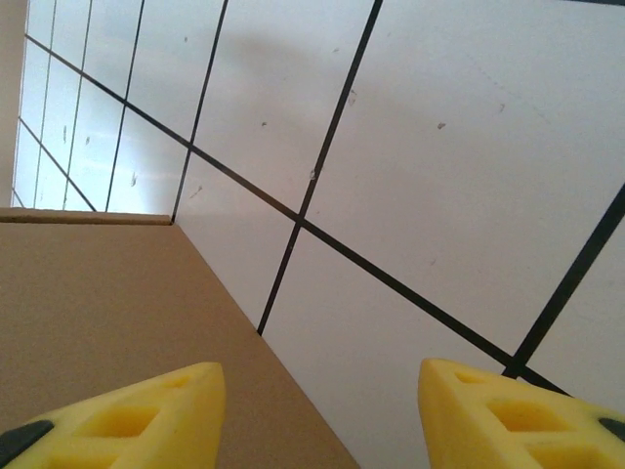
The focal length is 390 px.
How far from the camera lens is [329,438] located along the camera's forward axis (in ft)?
0.53

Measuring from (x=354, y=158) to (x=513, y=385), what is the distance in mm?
101

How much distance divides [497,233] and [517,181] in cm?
1.6

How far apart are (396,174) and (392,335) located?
6.0 cm

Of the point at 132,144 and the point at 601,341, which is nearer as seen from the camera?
the point at 601,341

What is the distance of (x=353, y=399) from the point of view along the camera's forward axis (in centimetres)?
15.7

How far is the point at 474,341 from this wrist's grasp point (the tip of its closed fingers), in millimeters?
59

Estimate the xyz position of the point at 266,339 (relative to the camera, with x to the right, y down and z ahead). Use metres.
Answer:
(-0.023, 0.050, 0.191)

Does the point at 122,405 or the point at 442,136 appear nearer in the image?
the point at 122,405

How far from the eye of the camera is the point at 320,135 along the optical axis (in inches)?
6.43

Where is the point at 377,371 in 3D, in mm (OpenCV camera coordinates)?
(25, 51, 149)

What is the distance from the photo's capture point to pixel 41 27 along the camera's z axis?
418 mm

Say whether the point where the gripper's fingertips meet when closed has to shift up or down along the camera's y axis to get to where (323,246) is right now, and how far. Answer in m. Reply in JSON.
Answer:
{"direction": "up", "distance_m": 0.031}

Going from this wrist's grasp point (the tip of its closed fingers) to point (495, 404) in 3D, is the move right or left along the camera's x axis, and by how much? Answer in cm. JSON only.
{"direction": "right", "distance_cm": 3.1}

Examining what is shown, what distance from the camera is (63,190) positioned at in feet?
1.27

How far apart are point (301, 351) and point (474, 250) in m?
0.09

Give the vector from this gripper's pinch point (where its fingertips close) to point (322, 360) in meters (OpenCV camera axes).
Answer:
(0.002, 0.018, 0.074)

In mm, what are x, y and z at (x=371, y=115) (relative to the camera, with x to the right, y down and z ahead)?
(23, -47, 147)

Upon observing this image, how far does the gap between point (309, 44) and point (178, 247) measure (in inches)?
5.16

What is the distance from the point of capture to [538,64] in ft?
0.36

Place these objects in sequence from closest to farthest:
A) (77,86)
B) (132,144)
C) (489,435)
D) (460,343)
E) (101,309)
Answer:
(489,435)
(460,343)
(101,309)
(132,144)
(77,86)

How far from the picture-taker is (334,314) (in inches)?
6.37

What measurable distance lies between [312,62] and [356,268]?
0.09 metres

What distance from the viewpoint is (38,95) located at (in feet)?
1.43

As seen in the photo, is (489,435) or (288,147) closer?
(489,435)

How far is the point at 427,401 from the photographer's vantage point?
8.7 cm

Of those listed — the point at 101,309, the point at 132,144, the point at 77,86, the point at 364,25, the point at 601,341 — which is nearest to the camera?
the point at 601,341
